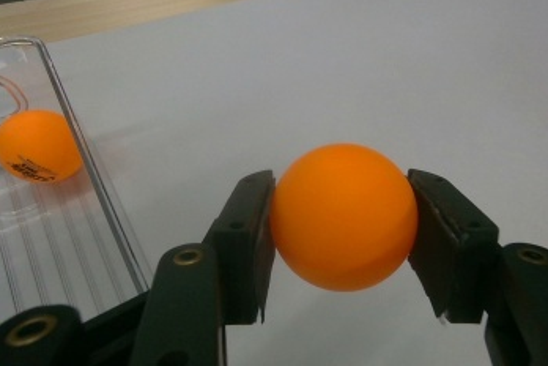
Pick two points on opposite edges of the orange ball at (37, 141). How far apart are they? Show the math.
Physical size ≈ 3.7 cm
Opposite edges: (37, 111), (37, 182)
Size in the image = 182 - 111 = 71 px
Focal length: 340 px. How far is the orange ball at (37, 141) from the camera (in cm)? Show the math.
Distance = focal length * physical size / size in the image = 340 * 3.7 / 71 = 17.7 cm
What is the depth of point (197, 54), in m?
0.28
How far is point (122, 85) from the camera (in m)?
0.25
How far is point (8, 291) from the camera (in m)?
0.17
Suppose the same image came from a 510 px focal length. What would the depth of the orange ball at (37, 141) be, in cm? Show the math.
Distance = focal length * physical size / size in the image = 510 * 3.7 / 71 = 26.6 cm
